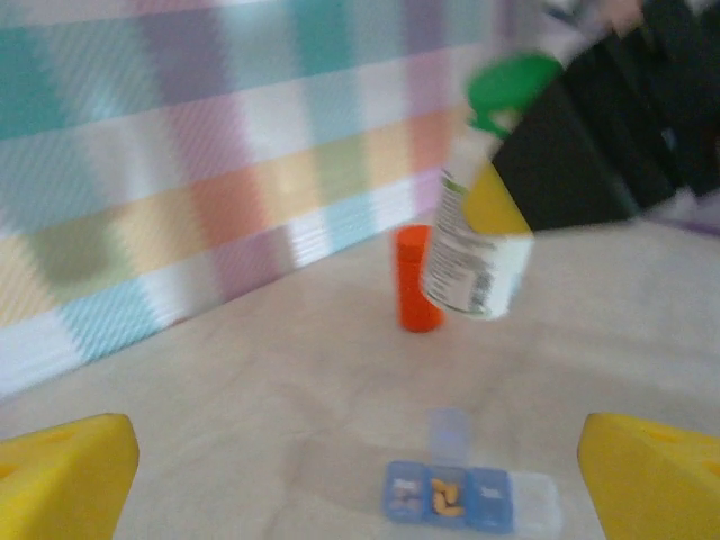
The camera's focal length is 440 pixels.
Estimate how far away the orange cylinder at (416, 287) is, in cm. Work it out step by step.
Actual size ≈ 11.8 cm
Endpoints: (408, 226), (423, 332)
Apparent size = √((423 − 408)² + (332 − 226)²) = 107 px
Depth = focal length × actual size ÷ apparent size = 440 × 11.8 ÷ 107 = 48.5 cm
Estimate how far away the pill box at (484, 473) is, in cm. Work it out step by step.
Actual size ≈ 11.8 cm
Endpoints: (392, 462), (553, 482)
Apparent size = √((553 − 392)² + (482 − 462)²) = 162 px
Depth = focal length × actual size ÷ apparent size = 440 × 11.8 ÷ 162 = 32.0 cm
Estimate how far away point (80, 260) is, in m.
0.482
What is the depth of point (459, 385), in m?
0.417
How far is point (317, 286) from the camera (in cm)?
60.4
